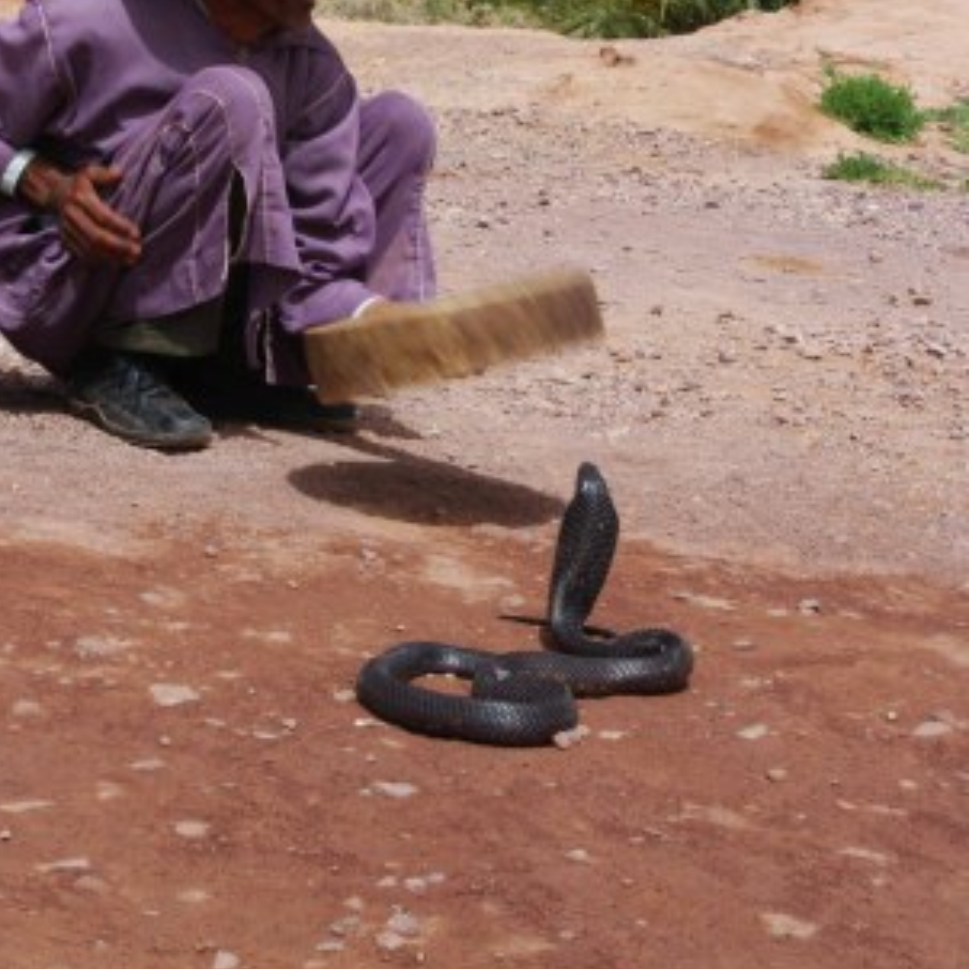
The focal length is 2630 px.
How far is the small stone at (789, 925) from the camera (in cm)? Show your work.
Opposite edges: (761, 917), (817, 930)
True size: about 5.8 cm
Apparent size = sqrt((817 - 761)^2 + (930 - 917)^2) = 57 px
Depth = focal length * true size / apparent size = 2630 * 5.8 / 57 = 267.6 cm
